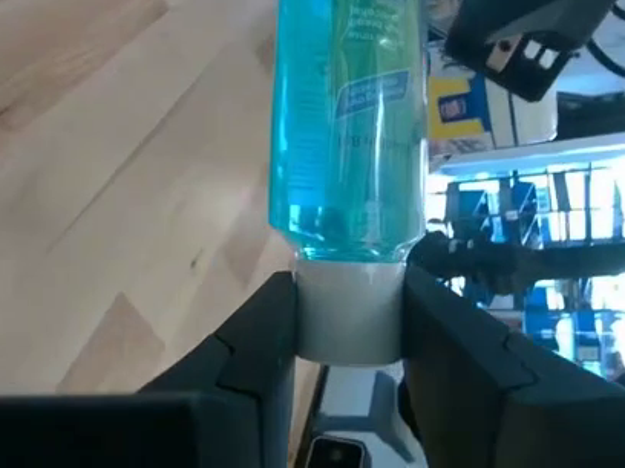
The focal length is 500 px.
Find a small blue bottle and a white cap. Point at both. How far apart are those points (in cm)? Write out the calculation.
Small blue bottle: pixel (350, 87), depth ≈ 9.5 cm
White cap: pixel (350, 317), depth ≈ 9.2 cm
Difference in the image plane ≈ 4.3 cm
Depth difference = 9.5 - 9.2 = 0.3 cm
Total distance = √(difference in the image plane² + depth difference²) = √(4.3² + 0.3²) = 4.3 cm
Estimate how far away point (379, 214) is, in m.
0.093
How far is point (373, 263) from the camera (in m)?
0.093
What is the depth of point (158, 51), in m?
0.284
